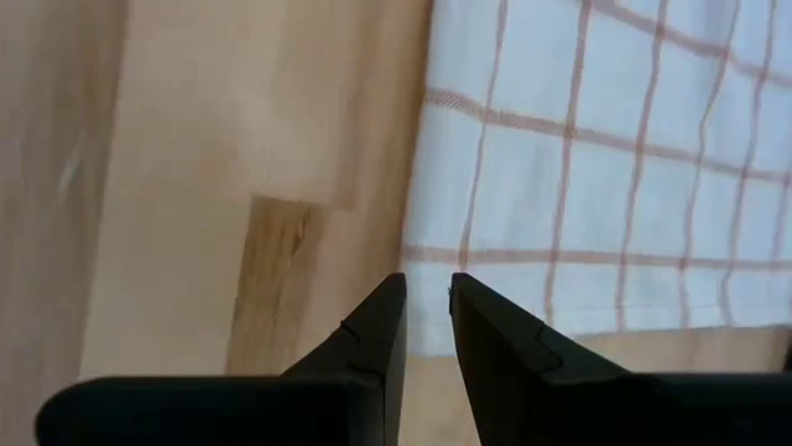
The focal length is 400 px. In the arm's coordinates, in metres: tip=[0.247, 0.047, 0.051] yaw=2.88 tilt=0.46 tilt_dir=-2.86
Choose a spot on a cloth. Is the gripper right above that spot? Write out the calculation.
Cloth: pixel (603, 161)
Where the gripper would land: (357, 249)
Offset right in the image ~ 0.147 m
Offset up in the image ~ 0.039 m
Image right, in the arm's axes = (cos(yaw), sin(yaw)) = (cos(2.88), sin(2.88)) = (-0.966, 0.259)
Image up, in the arm's axes = (-sin(yaw), cos(yaw)) = (-0.259, -0.966)
Move = offset right * image right + offset up * image up = 0.147 * (-0.966, 0.259) + 0.039 * (-0.259, -0.966) = (-0.152, 0.000) m
Target = tip + move = (0.247, 0.047) + (-0.152, 0.000) = (0.095, 0.047) m
Length of the move = sqrt((-0.152)**2 + 0.000**2) = 0.152 m
Lined up (within 0.02 m)? 0.152 >= 0.02, so no
